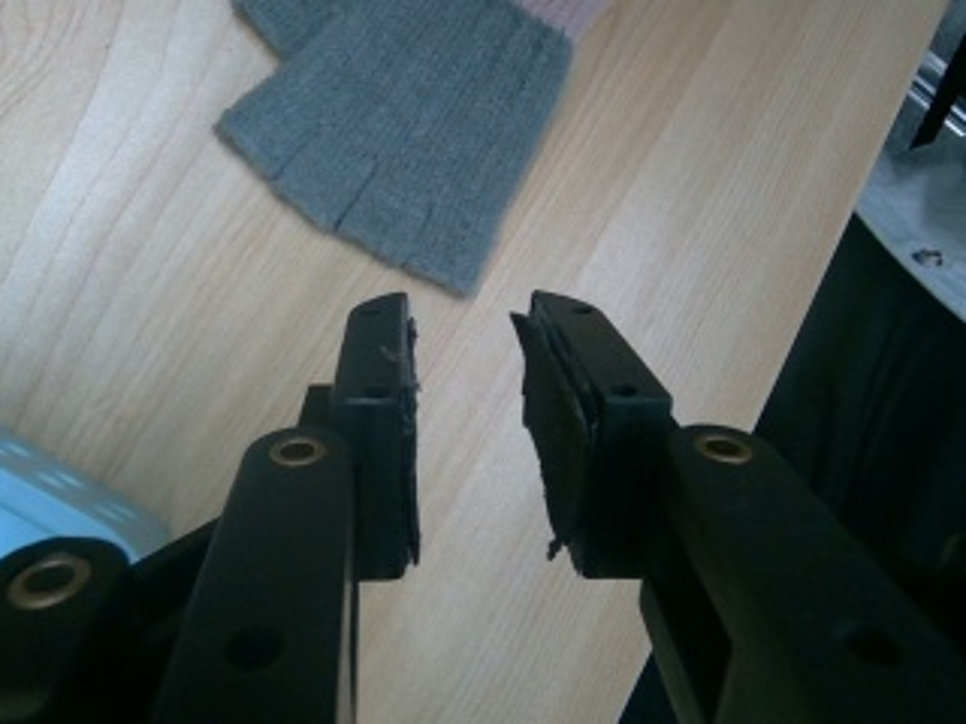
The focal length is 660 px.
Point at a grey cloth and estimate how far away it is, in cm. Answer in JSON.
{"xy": [390, 125], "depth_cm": 21.3}
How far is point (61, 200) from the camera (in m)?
0.19
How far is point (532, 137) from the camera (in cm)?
22.5
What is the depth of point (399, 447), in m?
0.09
